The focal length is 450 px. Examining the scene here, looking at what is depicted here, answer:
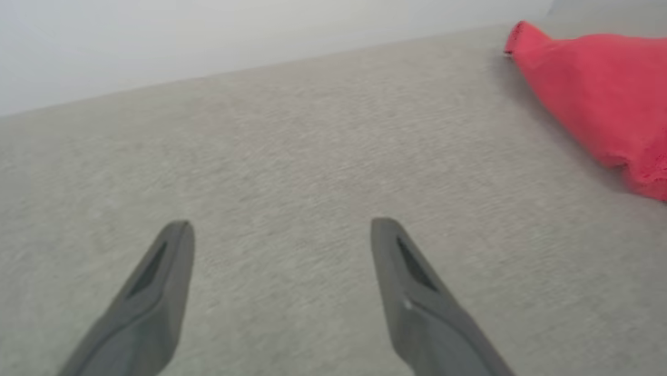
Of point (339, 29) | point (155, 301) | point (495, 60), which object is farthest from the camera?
point (339, 29)

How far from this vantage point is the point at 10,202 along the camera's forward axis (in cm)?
23.5

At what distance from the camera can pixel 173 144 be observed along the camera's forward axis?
0.279 metres

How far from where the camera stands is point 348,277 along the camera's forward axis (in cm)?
21.7

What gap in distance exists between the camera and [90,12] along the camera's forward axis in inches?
15.15

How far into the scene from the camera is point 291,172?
266 millimetres

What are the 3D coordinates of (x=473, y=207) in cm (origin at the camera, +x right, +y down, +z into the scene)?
(7.6, 1.0, 25.6)

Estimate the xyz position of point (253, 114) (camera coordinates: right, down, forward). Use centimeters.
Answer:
(-5.6, -5.2, 30.7)

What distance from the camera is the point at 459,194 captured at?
0.860 feet

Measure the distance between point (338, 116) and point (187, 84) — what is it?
125mm

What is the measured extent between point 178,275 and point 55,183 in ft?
0.683

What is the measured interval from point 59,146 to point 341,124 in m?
0.187

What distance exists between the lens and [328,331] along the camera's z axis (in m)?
0.197

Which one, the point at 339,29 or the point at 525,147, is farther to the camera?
the point at 339,29

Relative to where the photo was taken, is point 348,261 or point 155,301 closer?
point 155,301

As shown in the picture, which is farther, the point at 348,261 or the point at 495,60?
the point at 495,60

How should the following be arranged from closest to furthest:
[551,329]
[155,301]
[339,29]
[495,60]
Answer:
[155,301], [551,329], [495,60], [339,29]

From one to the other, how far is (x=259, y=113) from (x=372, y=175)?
0.315 ft

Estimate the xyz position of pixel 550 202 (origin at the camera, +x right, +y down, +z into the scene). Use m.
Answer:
(0.122, 0.007, 0.264)

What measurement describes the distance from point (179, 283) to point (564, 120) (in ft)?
0.909

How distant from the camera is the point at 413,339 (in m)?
0.082

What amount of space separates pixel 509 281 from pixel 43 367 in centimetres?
21.0

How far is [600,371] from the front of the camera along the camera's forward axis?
19.9cm
